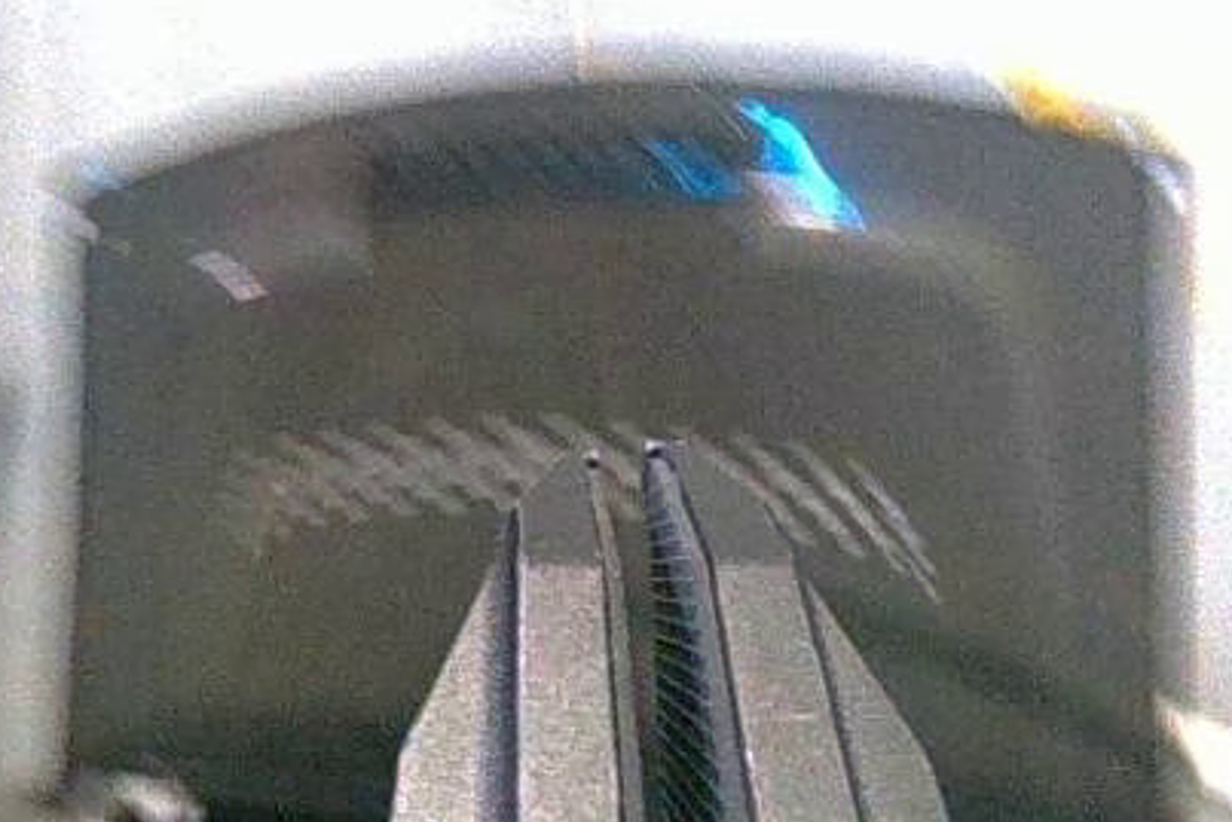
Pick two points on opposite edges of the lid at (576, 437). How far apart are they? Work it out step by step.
Real span: about 40.7 cm
Opposite edges: (84, 390), (1185, 497)
Apparent span = sqrt((1185 - 84)^2 + (497 - 390)^2) = 1106 px
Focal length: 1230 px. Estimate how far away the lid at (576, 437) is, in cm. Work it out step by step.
Depth = focal length * real span / apparent span = 1230 * 40.7 / 1106 = 45.3 cm
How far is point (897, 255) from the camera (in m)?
0.42
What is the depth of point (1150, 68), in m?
0.55
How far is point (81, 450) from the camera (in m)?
0.50
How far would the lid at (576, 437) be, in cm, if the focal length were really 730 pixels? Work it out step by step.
Depth = focal length * real span / apparent span = 730 * 40.7 / 1106 = 26.9 cm
